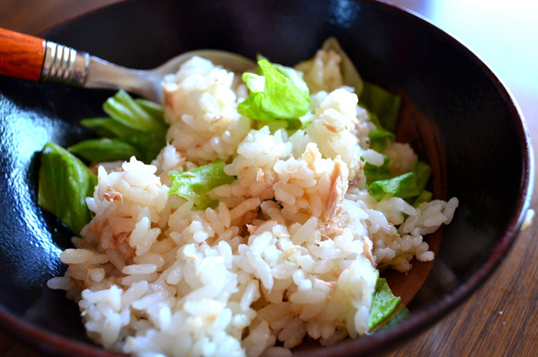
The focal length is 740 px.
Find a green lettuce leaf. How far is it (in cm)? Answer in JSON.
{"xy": [65, 186], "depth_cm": 22.8}
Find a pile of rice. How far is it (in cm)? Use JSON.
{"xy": [254, 229], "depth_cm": 20.6}
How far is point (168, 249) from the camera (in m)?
0.210
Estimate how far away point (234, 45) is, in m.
0.279
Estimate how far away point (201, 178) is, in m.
0.221
